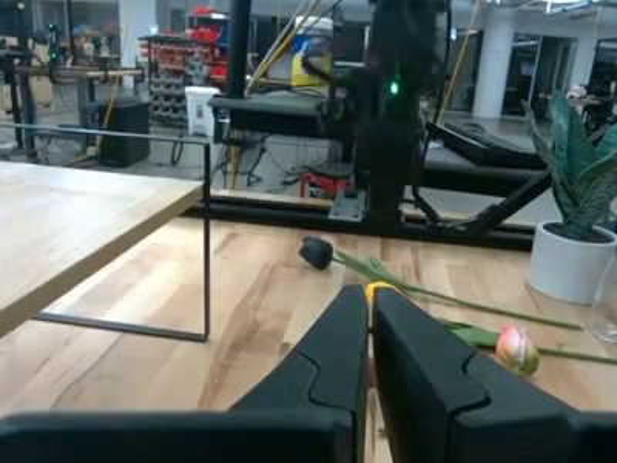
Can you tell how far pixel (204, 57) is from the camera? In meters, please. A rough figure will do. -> Maybe 4.20 m.
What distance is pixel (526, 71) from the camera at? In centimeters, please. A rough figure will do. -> Close to 383 cm.
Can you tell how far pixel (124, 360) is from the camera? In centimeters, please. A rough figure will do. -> Somewhere near 44 cm.
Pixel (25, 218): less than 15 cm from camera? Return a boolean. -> False
